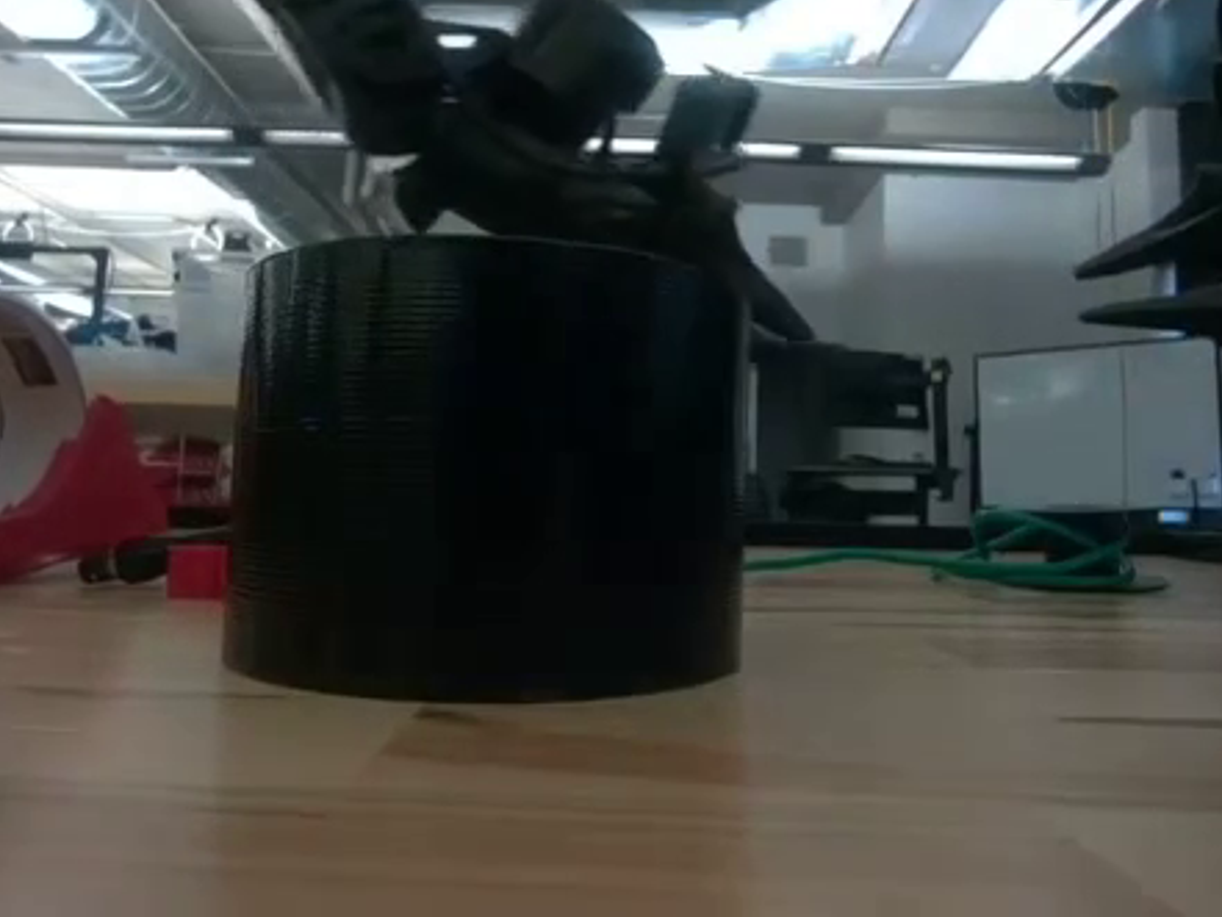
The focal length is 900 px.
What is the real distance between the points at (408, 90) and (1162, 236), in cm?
35.6
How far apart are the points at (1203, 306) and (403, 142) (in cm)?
39.6
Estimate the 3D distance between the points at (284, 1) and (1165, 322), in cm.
44.1
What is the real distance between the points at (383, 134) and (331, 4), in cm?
6.2
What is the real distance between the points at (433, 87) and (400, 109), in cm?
2.0
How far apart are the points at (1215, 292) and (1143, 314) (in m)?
0.053
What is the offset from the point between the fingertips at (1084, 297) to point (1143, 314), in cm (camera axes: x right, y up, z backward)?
1.9, -1.0, 1.5
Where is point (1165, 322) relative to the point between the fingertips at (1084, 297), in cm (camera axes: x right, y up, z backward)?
2.8, -1.4, 1.7
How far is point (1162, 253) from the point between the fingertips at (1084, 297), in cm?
3.8
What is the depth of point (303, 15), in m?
0.426
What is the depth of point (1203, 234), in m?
0.398
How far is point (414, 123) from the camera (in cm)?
45.0
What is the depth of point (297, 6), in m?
0.430
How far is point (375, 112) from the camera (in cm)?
43.2
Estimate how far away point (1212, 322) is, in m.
0.408
